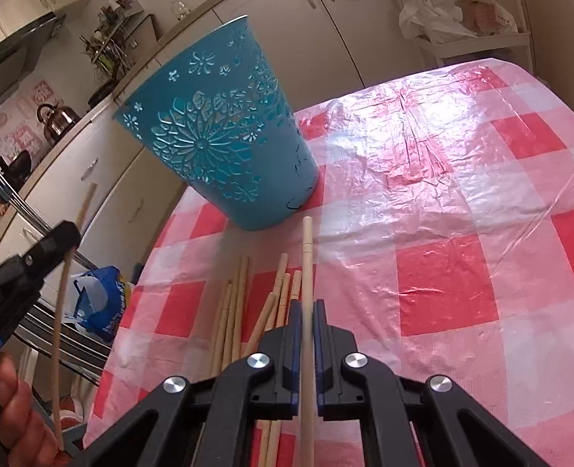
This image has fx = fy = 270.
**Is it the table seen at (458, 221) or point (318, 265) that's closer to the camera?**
The table seen at (458, 221)

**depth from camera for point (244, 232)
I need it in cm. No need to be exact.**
About 26 cm

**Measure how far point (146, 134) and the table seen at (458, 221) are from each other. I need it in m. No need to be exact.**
About 0.22 m

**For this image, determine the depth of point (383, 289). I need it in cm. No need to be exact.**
About 15 cm

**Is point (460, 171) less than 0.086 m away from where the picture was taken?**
No

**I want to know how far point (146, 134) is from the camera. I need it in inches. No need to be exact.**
About 6 in

